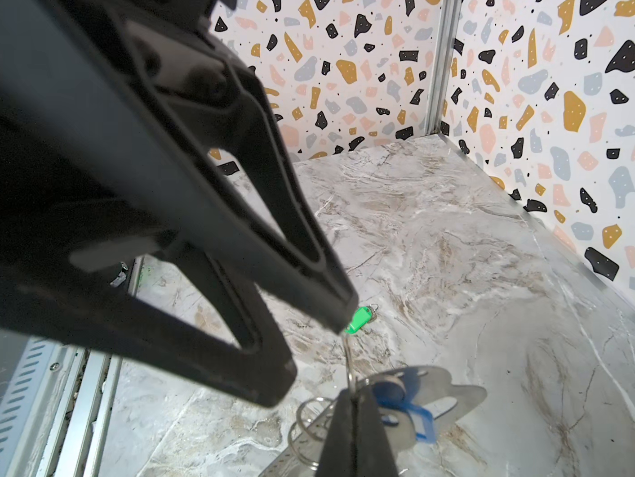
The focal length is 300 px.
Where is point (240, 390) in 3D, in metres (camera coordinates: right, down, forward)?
(-0.018, 0.035, 0.080)

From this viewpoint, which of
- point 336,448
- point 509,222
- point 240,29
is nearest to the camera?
point 336,448

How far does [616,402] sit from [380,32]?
75.3cm

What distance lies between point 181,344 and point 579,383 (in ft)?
1.564

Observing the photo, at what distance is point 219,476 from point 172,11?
1.302ft

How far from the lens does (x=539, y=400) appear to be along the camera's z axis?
34.3 cm

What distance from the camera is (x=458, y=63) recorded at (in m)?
0.686

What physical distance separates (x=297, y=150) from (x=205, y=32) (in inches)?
29.34

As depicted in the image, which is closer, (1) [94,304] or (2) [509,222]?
(1) [94,304]

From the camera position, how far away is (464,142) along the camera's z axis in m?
0.729

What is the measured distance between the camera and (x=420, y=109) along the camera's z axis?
80.5 cm

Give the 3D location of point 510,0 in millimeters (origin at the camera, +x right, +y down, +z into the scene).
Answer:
(361, -417, 513)

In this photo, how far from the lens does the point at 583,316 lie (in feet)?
1.324

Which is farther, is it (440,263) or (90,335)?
(440,263)

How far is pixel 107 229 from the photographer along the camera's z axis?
0.301 feet

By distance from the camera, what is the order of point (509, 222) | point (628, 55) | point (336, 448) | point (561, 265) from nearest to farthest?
point (336, 448), point (628, 55), point (561, 265), point (509, 222)

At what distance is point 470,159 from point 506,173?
106mm

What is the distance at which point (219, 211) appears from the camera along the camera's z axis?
63 mm

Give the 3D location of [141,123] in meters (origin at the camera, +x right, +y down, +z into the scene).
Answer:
(-0.031, -0.019, 0.058)

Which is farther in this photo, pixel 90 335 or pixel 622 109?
pixel 622 109

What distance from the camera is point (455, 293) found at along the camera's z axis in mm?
457

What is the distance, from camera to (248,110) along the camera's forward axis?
9.8 cm

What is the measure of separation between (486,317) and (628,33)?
413 millimetres
